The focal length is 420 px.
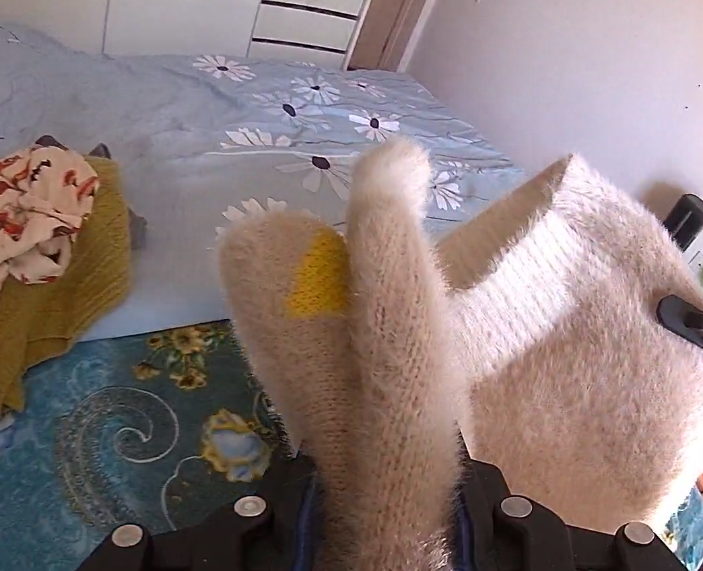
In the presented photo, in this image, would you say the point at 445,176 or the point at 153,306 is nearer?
the point at 153,306

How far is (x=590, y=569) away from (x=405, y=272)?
0.087 metres

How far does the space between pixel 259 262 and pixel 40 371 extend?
0.451 meters

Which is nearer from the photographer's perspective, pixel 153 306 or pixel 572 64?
pixel 153 306

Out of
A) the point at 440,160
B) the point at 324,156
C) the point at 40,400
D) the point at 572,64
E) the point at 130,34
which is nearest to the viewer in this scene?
the point at 40,400

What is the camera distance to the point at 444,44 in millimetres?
2563

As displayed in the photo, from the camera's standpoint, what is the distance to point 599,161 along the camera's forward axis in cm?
183.6

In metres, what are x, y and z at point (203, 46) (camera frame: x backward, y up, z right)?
(-1.353, 0.942, -0.586)

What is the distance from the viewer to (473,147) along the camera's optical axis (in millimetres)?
1101

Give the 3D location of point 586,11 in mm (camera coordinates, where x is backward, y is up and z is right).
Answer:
(-1637, 1549, 1251)

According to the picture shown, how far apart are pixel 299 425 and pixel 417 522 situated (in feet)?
0.133

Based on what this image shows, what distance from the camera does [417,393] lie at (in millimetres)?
94

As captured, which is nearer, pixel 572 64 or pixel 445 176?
pixel 445 176

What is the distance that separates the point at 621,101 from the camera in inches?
64.61

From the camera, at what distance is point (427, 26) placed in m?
2.641

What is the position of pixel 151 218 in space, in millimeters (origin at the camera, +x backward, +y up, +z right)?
(-558, 103, -296)

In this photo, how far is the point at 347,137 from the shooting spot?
92.8 centimetres

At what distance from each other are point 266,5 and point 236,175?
1.176 meters

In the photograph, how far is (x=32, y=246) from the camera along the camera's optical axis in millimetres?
330

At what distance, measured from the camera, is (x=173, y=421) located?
1.355 ft

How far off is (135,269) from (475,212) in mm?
634

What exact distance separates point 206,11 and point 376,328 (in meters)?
1.668

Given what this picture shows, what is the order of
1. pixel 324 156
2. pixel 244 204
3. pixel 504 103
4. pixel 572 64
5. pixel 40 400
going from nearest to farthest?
pixel 40 400 → pixel 244 204 → pixel 324 156 → pixel 572 64 → pixel 504 103
